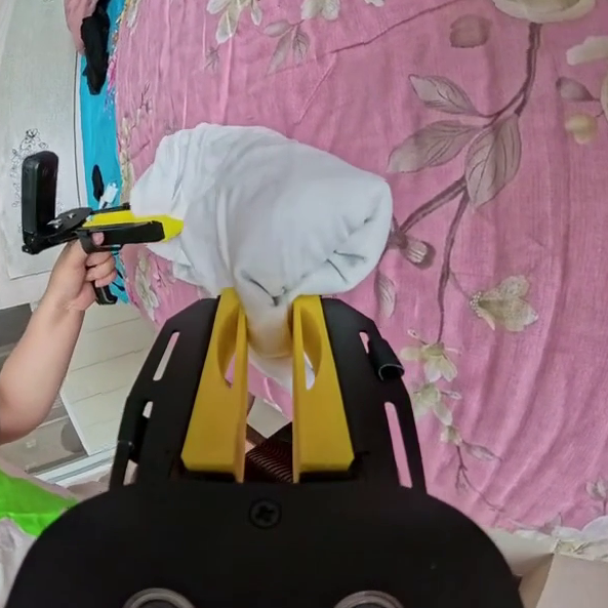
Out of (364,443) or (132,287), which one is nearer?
(364,443)

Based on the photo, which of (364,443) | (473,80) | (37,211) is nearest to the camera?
(364,443)

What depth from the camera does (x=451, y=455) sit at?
191 millimetres

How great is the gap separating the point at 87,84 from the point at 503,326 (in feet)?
4.495

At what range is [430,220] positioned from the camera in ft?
0.541

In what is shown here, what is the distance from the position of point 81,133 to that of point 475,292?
1340 mm

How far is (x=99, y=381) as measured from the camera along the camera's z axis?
1.228 metres

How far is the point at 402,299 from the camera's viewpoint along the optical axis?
19.3 cm

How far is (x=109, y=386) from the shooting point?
4.161 ft

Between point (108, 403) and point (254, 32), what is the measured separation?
169.0 centimetres

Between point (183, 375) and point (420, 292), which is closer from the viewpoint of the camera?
point (183, 375)

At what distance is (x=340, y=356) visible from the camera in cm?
8.8

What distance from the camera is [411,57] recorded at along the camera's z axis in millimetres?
136

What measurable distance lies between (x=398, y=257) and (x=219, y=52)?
0.985 feet

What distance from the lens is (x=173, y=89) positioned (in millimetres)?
314

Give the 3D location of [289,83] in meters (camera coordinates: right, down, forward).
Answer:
(-0.007, -0.191, 0.205)

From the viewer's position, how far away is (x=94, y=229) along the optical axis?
0.233 metres

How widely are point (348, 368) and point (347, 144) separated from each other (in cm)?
16.9

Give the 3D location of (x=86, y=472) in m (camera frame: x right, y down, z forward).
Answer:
(-1.213, 1.001, 1.186)

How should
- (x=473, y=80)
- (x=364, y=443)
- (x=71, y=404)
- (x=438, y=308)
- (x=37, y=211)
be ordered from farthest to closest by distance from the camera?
(x=71, y=404), (x=37, y=211), (x=438, y=308), (x=473, y=80), (x=364, y=443)

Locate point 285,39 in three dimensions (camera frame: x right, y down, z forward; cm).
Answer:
(-0.9, -23.7, 19.1)

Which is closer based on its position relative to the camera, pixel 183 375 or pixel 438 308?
pixel 183 375

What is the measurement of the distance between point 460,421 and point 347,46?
0.286 m
